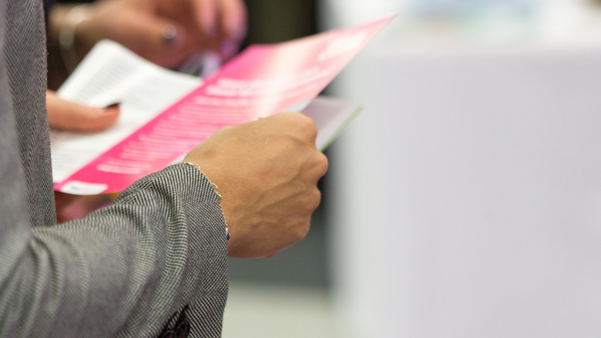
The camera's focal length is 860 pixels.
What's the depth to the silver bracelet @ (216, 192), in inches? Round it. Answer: approximately 21 inches
